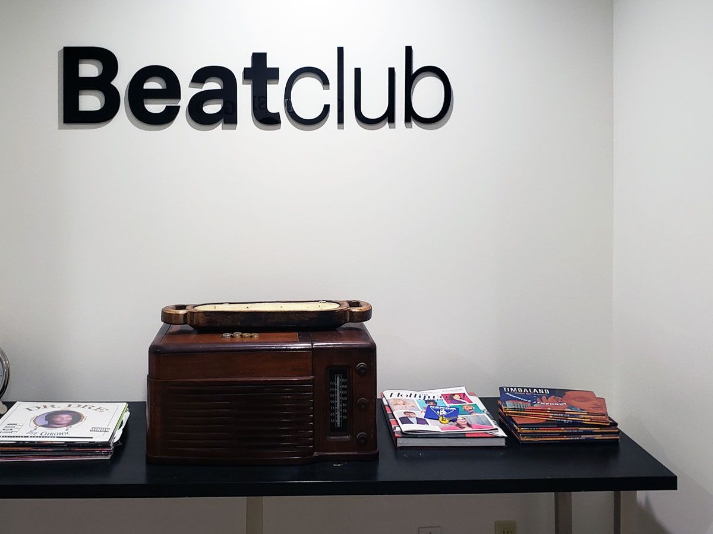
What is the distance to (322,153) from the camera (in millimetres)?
1848

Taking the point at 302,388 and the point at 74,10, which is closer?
the point at 302,388

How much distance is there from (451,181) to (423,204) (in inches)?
4.3

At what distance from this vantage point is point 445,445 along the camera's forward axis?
60.1 inches

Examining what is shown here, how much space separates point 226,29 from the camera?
1805 millimetres

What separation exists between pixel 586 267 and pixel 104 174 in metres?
1.49

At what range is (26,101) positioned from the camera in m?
1.76

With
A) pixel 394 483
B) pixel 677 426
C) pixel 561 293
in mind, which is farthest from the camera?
pixel 561 293

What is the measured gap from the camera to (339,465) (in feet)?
4.59

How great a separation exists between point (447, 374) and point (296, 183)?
2.47 feet

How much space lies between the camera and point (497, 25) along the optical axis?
1.88 metres

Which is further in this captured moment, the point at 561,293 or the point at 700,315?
the point at 561,293

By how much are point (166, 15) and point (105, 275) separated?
80 cm

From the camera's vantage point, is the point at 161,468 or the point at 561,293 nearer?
the point at 161,468

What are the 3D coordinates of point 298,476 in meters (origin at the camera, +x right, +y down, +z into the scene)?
(-0.13, 0.46, 1.33)

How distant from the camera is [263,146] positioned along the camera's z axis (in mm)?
1830

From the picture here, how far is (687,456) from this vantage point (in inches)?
61.9

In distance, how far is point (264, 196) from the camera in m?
1.84

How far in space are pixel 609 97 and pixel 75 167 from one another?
64.3 inches

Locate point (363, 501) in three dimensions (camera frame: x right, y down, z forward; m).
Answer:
(0.02, 0.74, 1.93)

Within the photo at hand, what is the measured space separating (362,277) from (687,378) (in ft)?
2.94

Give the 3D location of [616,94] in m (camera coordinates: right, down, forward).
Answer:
(0.78, -0.52, 1.90)

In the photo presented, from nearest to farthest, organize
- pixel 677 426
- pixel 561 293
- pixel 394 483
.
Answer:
pixel 394 483
pixel 677 426
pixel 561 293
